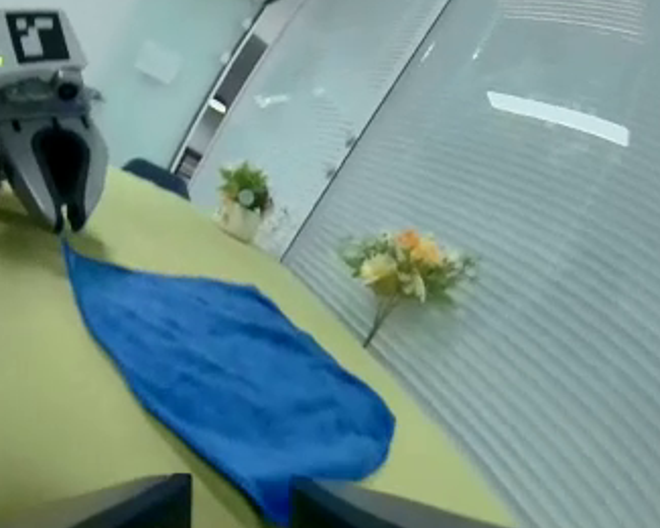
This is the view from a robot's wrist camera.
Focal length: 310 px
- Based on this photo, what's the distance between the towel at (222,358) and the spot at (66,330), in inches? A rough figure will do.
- Looks like 5 in.
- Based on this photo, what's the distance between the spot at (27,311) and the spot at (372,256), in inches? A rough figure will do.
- Looks like 20 in.
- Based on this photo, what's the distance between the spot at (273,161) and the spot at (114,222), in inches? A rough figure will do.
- Looks like 31 in.
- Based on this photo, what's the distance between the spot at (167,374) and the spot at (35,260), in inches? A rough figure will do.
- Looks like 6 in.
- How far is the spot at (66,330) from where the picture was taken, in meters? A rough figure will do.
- 0.14 m or so.
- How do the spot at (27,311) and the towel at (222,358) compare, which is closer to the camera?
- The spot at (27,311), by the look of it.
